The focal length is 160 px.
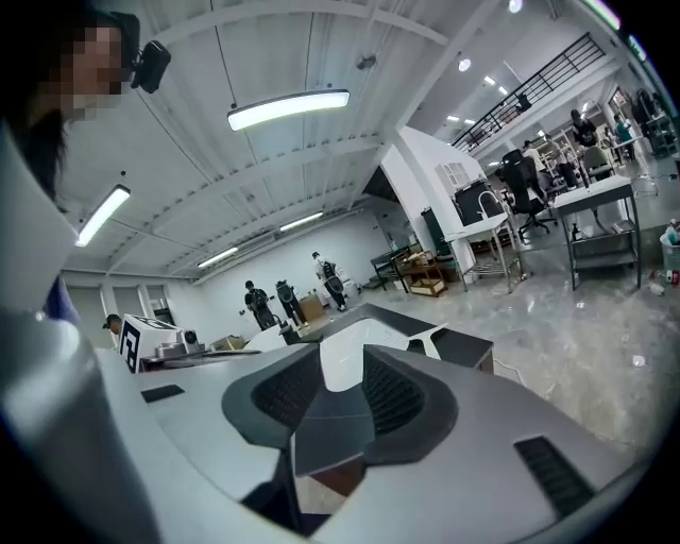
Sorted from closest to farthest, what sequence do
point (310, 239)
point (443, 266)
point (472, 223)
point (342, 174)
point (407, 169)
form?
point (472, 223) → point (443, 266) → point (407, 169) → point (342, 174) → point (310, 239)

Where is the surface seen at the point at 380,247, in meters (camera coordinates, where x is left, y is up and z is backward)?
(-1.281, 0.674, -5.154)

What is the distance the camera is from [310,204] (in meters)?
4.031

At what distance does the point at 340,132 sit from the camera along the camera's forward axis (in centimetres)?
208.4

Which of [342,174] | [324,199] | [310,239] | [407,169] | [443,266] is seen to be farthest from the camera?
[310,239]

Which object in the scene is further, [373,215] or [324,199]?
[373,215]

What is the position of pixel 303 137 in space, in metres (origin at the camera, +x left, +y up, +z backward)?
(0.551, 1.867, -1.910)

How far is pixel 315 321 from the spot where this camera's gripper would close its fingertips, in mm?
4259

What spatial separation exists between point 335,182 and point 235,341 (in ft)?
15.191

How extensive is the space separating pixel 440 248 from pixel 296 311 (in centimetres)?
359.1

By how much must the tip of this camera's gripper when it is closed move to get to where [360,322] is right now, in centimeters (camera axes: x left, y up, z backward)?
(-10.5, -23.1, -69.7)

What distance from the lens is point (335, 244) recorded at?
497.3cm

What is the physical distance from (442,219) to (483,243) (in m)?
0.783

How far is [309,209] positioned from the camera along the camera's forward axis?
4196 mm

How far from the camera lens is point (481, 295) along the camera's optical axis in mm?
1590

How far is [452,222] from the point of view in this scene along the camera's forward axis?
1.993 metres

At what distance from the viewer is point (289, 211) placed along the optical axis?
389.0 cm

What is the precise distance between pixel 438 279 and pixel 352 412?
8.381 feet

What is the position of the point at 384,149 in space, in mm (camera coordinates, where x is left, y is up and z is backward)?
(-794, 2222, -2574)

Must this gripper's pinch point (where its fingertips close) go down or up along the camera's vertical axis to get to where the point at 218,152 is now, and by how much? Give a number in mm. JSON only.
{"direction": "up", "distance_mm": 1458}

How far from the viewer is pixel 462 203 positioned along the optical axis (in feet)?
6.706

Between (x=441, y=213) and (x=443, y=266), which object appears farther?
(x=443, y=266)

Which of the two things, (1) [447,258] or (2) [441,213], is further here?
(1) [447,258]

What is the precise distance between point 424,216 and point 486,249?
1.248 metres

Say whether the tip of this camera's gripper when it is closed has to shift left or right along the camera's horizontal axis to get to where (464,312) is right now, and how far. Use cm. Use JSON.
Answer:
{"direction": "right", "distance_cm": 139.7}

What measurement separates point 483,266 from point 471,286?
0.342 m

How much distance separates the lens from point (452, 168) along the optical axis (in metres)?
3.122
